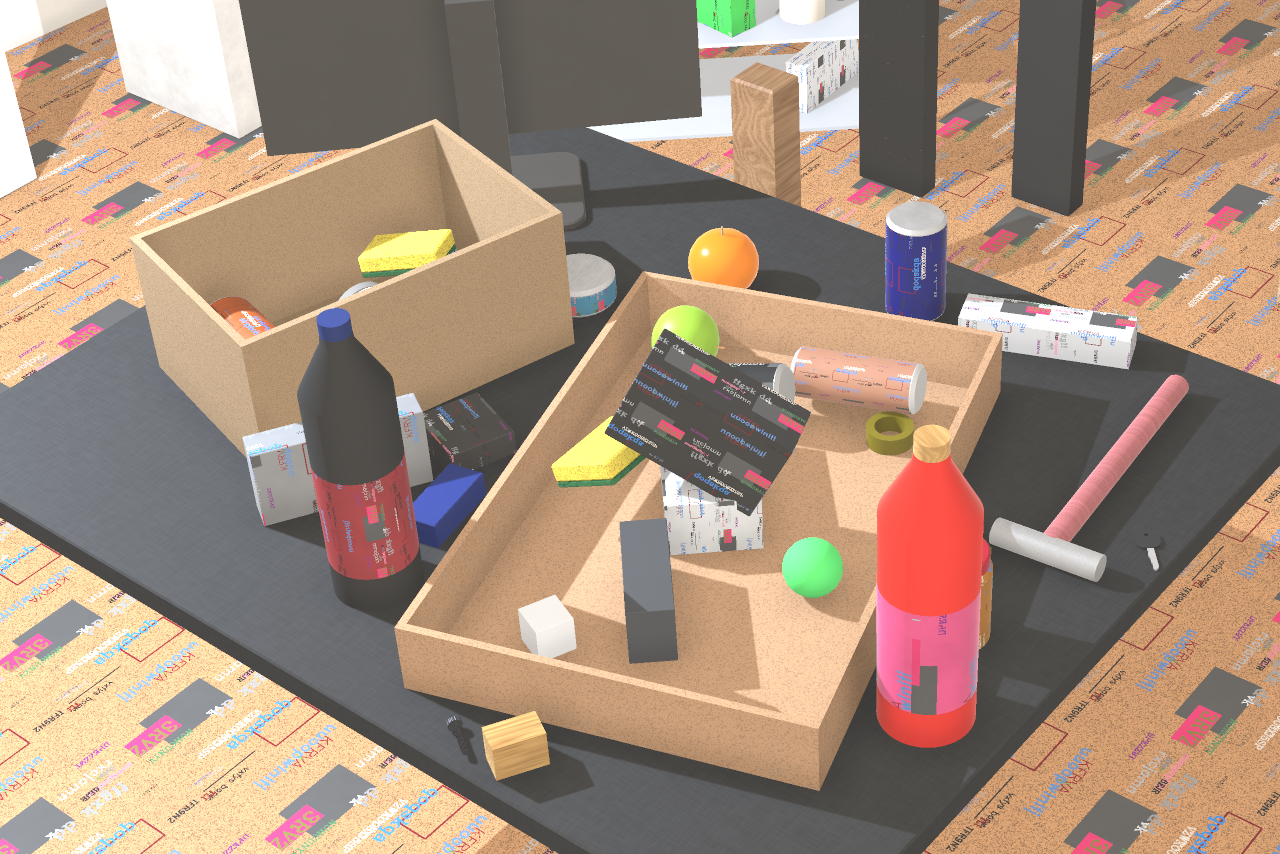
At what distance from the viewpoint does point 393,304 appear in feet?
7.633

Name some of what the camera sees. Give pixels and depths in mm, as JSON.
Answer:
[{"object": "can", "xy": [859, 380], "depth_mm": 2323}, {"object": "key", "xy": [1149, 545], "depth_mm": 2176}]

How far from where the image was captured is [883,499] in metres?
1.881

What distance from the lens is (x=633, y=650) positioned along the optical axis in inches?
81.86

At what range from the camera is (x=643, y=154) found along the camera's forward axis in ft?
9.239

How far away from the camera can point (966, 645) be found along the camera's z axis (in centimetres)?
192.8

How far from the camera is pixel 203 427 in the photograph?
242.3 centimetres

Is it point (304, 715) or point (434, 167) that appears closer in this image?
point (434, 167)

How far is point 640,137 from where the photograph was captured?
4261 mm

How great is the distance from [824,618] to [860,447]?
0.854 feet

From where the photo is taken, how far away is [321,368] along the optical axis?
202.9 cm

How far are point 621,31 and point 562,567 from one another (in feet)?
2.392

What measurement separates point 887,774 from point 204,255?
38.63 inches

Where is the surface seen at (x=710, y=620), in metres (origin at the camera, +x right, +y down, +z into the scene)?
(0.066, 0.181, 2.130)

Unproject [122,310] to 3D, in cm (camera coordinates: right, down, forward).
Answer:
(-89.1, -20.1, 391.7)

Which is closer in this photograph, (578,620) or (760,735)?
(760,735)

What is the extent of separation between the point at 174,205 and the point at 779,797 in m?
2.541

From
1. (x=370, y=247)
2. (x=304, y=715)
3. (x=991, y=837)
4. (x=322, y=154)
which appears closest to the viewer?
(x=370, y=247)
